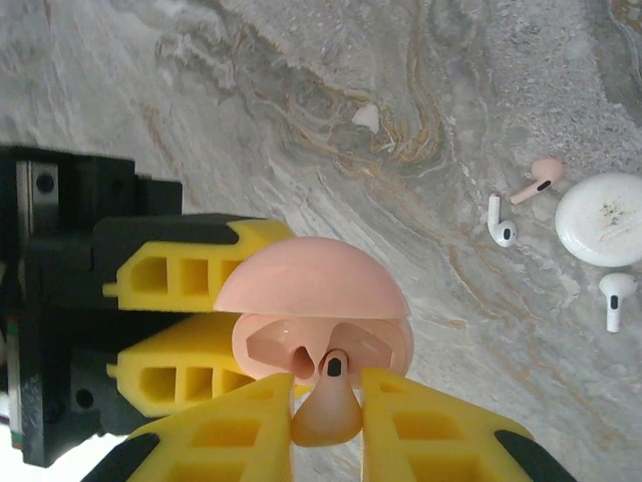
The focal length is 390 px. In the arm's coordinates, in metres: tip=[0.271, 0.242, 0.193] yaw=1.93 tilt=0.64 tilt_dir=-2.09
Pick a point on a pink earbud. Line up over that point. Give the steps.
Pink earbud: at (326, 412)
Spot straight below the gripper: (326, 389)
Gap right in the picture ~ 0.007 m
Gap up in the picture ~ 0.002 m
Picture right, in the arm's axes = (cos(yaw), sin(yaw)) = (cos(1.93), sin(1.93)) = (-0.352, 0.936)
Picture up, in the arm's axes = (-sin(yaw), cos(yaw)) = (-0.936, -0.352)
Move = gap right * picture right + gap up * picture up = 0.007 * (-0.352, 0.936) + 0.002 * (-0.936, -0.352) = (-0.004, 0.006) m
Target = tip + move = (0.271, 0.242) + (-0.004, 0.006) = (0.267, 0.248) m
Distance to move = sqrt((-0.004)**2 + 0.006**2) = 0.007 m
Lined up to begin with (within 0.02 m)? 0.007 < 0.02, so yes
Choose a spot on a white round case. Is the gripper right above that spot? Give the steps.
White round case: at (605, 219)
Spot straight below the gripper: (326, 389)
Gap right in the picture ~ 0.086 m
Gap up in the picture ~ 0.048 m
Picture right, in the arm's axes = (cos(yaw), sin(yaw)) = (cos(1.93), sin(1.93)) = (-0.352, 0.936)
Picture up, in the arm's axes = (-sin(yaw), cos(yaw)) = (-0.936, -0.352)
Move = gap right * picture right + gap up * picture up = 0.086 * (-0.352, 0.936) + 0.048 * (-0.936, -0.352) = (-0.075, 0.064) m
Target = tip + move = (0.271, 0.242) + (-0.075, 0.064) = (0.196, 0.306) m
Distance to move = sqrt((-0.075)**2 + 0.064**2) = 0.099 m
Lined up (within 0.02 m)? 0.099 >= 0.02, so no
